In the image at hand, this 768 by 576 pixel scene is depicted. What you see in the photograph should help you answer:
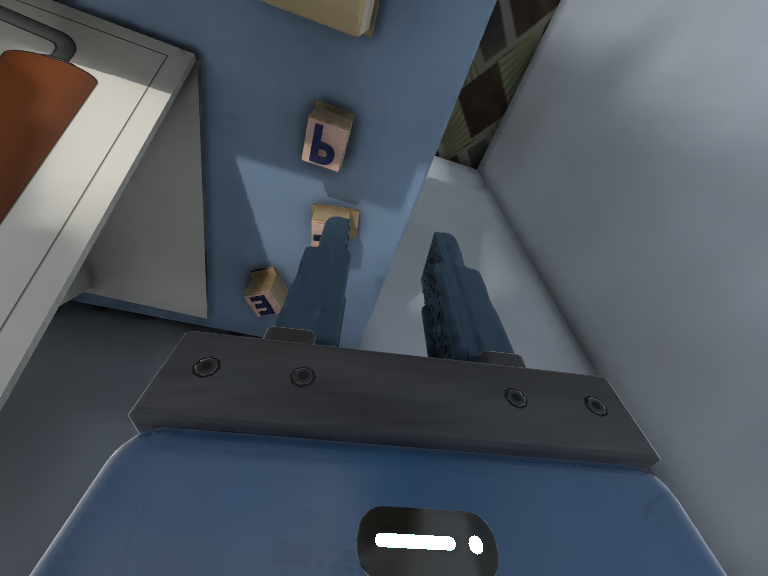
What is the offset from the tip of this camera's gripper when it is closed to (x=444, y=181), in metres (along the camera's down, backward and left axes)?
(-0.242, -0.617, -0.146)

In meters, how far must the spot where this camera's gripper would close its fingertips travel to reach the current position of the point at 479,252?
0.432

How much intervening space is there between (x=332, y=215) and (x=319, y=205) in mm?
14

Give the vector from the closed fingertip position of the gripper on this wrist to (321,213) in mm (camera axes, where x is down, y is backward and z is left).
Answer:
(-28, -40, 40)

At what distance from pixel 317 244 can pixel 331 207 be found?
0.087 feet

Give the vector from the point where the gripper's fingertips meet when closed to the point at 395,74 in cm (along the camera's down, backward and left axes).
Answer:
(-8.8, -0.4, -0.4)

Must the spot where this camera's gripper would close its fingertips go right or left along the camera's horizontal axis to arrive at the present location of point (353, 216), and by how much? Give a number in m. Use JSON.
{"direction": "left", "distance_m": 0.022}

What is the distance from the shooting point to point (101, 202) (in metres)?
0.118

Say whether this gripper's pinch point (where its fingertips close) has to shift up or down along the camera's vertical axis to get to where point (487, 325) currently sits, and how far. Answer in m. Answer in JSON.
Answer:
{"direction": "down", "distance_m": 0.030}

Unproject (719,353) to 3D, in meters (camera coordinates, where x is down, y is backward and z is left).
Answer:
(0.059, -0.284, -0.303)

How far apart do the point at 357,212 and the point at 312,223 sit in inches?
1.27

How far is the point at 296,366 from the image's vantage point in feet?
0.204

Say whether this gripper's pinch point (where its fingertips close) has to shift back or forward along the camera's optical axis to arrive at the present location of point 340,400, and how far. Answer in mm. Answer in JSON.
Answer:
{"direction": "back", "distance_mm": 95}

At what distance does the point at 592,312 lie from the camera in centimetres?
42.6

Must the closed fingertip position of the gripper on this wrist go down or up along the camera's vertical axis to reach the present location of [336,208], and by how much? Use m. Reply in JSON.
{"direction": "up", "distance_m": 0.033}

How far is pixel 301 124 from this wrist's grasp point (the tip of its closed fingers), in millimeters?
88

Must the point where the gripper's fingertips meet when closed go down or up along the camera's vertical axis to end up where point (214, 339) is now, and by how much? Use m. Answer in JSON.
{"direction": "down", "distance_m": 0.029}

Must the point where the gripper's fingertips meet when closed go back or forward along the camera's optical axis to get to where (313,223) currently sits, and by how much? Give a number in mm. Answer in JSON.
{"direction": "forward", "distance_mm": 32}

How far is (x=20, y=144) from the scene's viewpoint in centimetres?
11.6

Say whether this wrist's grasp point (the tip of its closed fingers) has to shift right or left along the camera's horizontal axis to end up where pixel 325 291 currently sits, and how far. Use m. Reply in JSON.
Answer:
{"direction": "left", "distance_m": 0.020}
